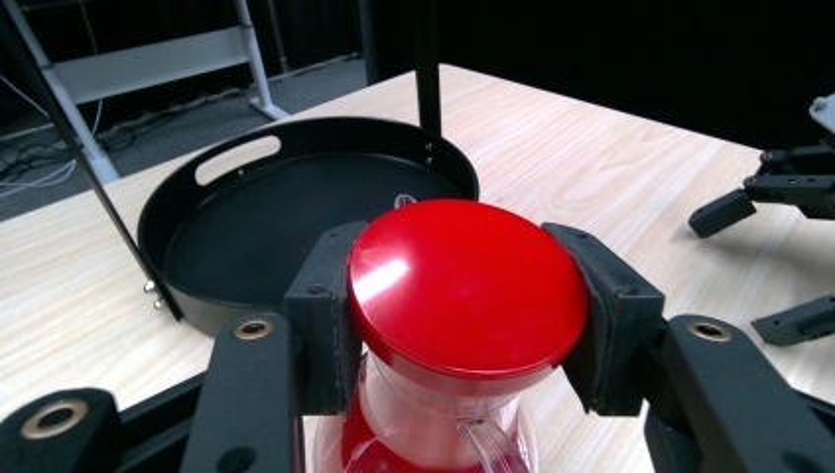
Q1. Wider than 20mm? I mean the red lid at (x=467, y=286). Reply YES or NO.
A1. YES

